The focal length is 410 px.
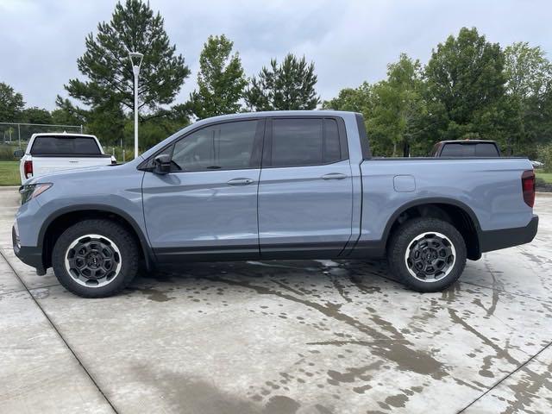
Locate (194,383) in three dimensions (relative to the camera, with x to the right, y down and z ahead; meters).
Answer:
(-0.52, 1.12, 2.61)

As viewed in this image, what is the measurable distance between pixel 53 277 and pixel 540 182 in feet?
63.6

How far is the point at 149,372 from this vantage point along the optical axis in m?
2.74

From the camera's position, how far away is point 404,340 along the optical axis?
10.6ft

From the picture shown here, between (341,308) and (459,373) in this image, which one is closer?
(459,373)

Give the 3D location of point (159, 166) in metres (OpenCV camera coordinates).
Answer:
(-1.10, -0.39, 3.92)

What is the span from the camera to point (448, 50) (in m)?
33.3

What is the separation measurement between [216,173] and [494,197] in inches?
112

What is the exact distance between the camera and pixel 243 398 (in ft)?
8.03

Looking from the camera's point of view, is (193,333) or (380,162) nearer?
(193,333)

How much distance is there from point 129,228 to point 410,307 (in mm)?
2871

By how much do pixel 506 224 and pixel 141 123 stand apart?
3353cm

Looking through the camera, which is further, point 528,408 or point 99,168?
point 99,168

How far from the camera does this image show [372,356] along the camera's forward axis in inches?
117

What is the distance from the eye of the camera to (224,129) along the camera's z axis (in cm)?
419

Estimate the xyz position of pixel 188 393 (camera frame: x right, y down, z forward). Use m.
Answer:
(-0.53, 1.13, 2.50)

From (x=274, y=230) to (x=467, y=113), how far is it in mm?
33318

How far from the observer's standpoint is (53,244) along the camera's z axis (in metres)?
4.24

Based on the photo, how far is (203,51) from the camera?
31.1m

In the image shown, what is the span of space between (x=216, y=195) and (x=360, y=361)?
2000 mm

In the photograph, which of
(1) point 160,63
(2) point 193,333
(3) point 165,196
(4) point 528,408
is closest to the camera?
(4) point 528,408

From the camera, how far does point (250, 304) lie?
3990mm

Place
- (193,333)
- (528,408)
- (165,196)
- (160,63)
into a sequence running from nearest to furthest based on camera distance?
(528,408) < (193,333) < (165,196) < (160,63)
